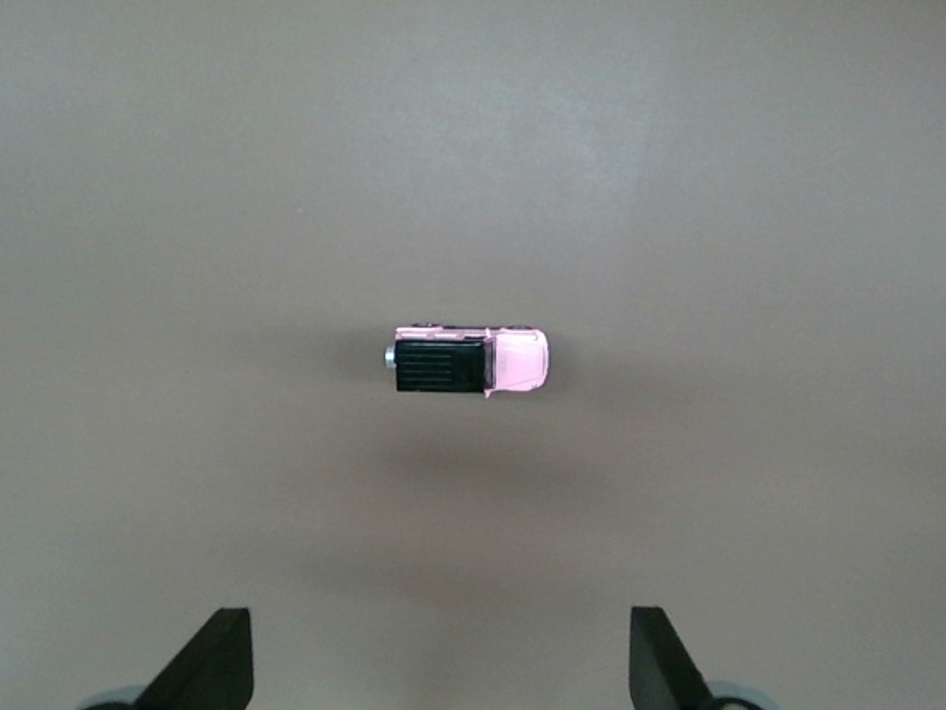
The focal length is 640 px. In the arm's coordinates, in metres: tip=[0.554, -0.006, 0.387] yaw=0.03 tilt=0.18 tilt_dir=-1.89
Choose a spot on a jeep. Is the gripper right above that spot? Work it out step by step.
Jeep: at (473, 361)
Where the gripper would land: (498, 334)
Error right in the picture ≈ -0.020 m
Error up in the picture ≈ -0.018 m
Picture right, in the arm's axes = (cos(yaw), sin(yaw)) = (cos(0.03), sin(0.03)) = (1.000, 0.030)
Picture up, in the arm's axes = (-sin(yaw), cos(yaw)) = (-0.030, 1.000)
Move = error right × picture right + error up × picture up = -0.020 × (1.000, 0.030) + (-0.018) × (-0.030, 1.000) = (-0.019, -0.019) m
Goal = tip + move = (0.554, -0.006) + (-0.019, -0.019) = (0.535, -0.025) m
Distance to move = √((-0.019)² + (-0.019)²) = 0.027 m
Lined up (within 0.02 m)? 0.027 ≥ 0.02, so no
